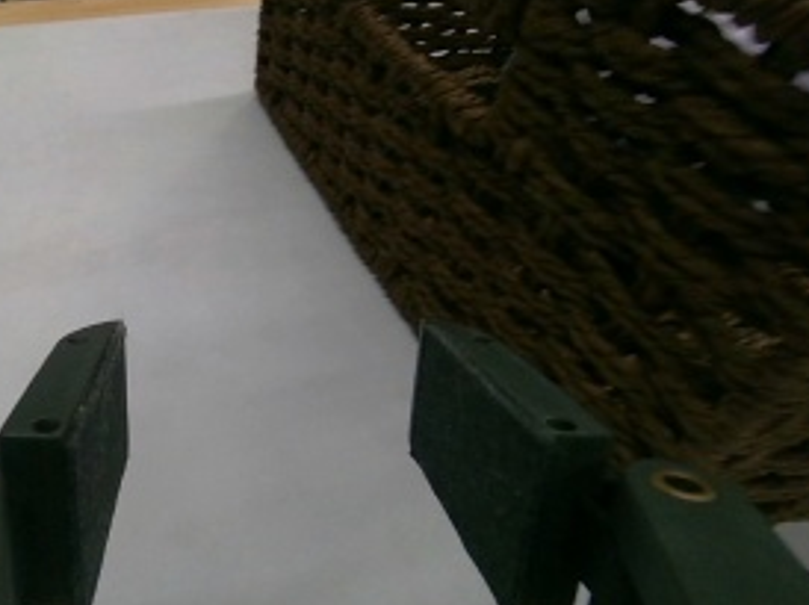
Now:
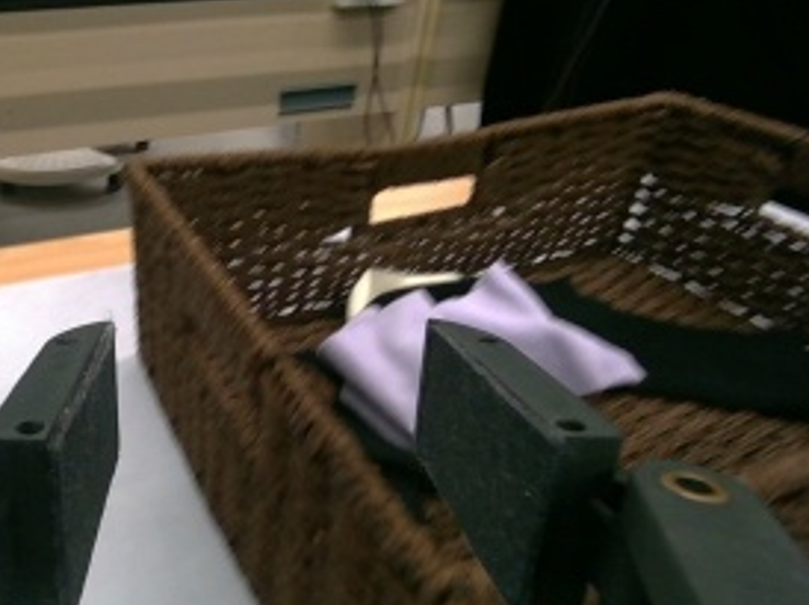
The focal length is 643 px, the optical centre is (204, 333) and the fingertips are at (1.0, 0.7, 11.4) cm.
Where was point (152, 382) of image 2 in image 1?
[273, 116]
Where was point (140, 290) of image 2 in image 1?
[266, 3]
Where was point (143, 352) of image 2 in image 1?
[261, 84]
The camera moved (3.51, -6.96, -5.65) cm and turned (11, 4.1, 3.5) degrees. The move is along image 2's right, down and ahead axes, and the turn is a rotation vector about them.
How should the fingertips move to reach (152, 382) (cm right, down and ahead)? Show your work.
Match in image 1: (273, 116)
Lens distortion: small
Corrected for the turn = (273, 116) rotated by (-11, -4.1, -3.5) degrees = (216, 245)
Disparity in y = 245 - 382 = -137 px
Pixels from centre = 245 - 333 = -88 px
Depth = (focal length × move down - pixels from centre × move ahead) / disparity = (643 × (-6.96) - (-88) × (-5.65)) / (-137) = (-4475.28 - 497.2) / (-137) = -4972.48 / (-137) = 36.3 cm
Right of the camera = (x - centre x) × depth / focal length = (152 - 204) × 36.3 / 643 = -2.9 cm
Down from the camera = (y - centre y) × depth / focal length = (382 - 333) × 36.3 / 643 = 2.8 cm
From the fingertips = (right, down, depth) - fingertips = (-2.9, 2.8, 36.3) - (1.0, 0.7, 11.4) = (-3.9, 2.1, 24.9) cm
Between the fingers? no
